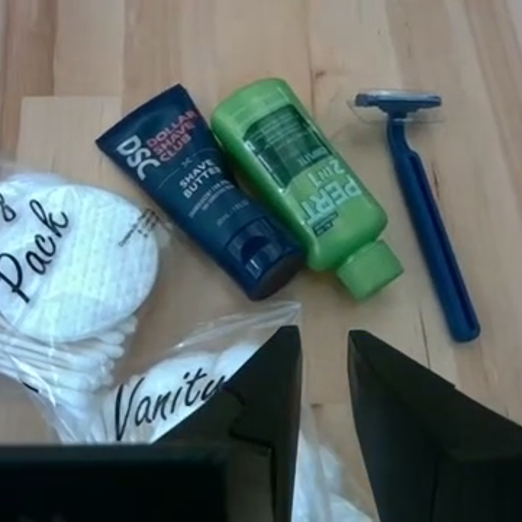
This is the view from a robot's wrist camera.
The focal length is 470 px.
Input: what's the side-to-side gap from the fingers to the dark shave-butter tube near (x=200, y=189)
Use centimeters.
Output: 4.1 to the left
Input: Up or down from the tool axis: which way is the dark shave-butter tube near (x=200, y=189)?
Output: up
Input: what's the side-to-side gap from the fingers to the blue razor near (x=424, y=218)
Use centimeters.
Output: 5.0 to the right
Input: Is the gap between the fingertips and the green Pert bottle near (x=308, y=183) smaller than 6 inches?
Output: yep
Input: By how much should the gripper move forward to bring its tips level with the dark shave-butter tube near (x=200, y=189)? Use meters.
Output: 0.080
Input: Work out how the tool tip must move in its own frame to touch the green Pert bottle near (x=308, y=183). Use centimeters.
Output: 0.1 to the left, 2.3 up and 8.3 forward
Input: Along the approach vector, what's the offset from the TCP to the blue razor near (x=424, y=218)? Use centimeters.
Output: 9.7
